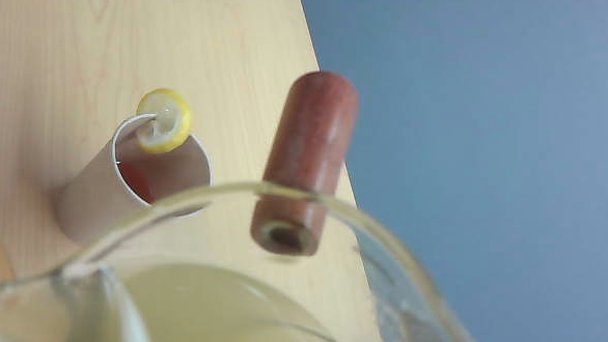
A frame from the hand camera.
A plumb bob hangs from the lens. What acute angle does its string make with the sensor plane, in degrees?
32 degrees
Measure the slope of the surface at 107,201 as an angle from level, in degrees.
81 degrees
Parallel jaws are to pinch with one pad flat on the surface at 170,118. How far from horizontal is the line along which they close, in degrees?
35 degrees
